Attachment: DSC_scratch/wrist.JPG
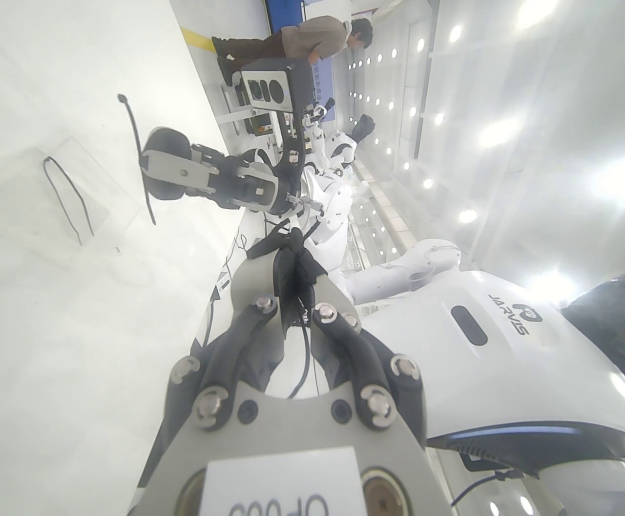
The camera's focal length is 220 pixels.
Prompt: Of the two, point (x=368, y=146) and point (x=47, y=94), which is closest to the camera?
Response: point (x=47, y=94)

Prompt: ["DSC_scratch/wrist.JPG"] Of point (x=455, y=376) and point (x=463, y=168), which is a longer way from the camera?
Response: point (x=463, y=168)

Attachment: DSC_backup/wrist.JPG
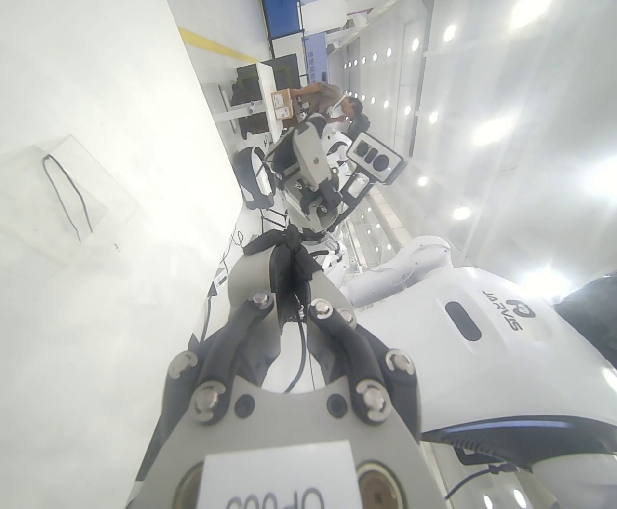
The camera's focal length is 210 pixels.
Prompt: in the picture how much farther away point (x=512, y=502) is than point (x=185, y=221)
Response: 2.167 m

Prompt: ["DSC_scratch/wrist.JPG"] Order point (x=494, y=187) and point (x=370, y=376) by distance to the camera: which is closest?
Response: point (x=370, y=376)

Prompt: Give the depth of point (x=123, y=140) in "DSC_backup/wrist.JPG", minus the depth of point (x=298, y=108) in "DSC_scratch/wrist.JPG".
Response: 0.127 m

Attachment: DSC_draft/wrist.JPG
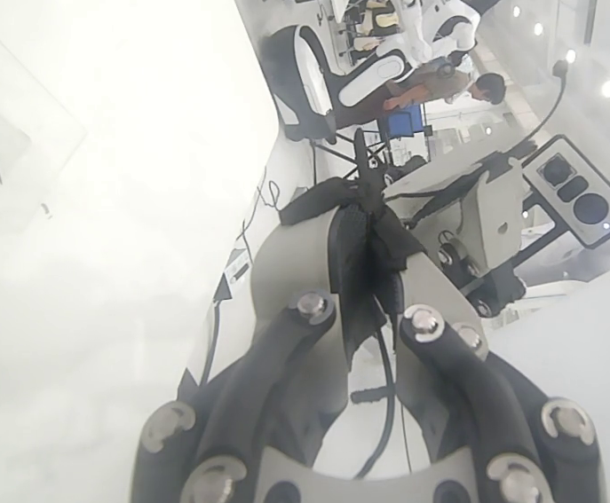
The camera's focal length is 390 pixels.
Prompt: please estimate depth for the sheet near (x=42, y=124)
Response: 0.334 m

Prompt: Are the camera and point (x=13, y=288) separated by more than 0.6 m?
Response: no

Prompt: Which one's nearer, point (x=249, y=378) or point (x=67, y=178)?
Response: point (x=249, y=378)

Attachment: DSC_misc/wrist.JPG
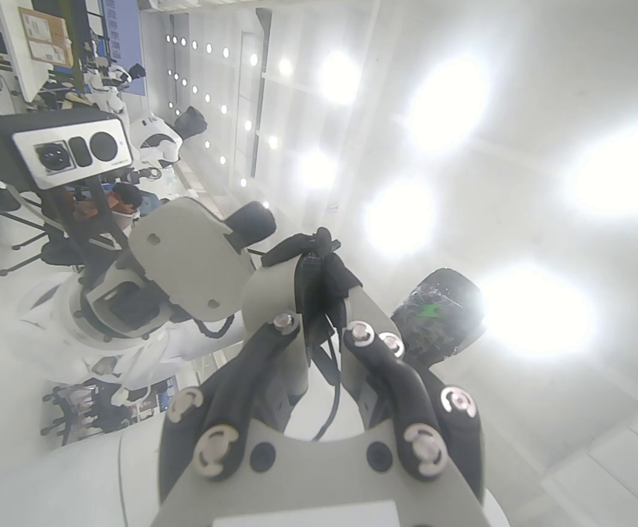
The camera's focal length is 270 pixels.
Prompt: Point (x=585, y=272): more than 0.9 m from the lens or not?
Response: yes

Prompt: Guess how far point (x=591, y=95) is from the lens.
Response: 1.709 m

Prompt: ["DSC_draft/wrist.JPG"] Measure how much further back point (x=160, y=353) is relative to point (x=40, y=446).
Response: 0.112 m

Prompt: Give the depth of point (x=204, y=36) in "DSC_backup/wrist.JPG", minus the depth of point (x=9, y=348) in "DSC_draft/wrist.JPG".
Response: 1.835 m

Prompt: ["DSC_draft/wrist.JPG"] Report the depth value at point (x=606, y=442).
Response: 0.307 m

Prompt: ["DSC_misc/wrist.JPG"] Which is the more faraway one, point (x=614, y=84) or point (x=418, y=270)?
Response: point (x=418, y=270)

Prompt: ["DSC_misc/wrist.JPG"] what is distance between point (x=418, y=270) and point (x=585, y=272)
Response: 1.411 m

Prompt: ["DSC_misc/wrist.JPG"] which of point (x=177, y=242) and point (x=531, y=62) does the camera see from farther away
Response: point (x=531, y=62)

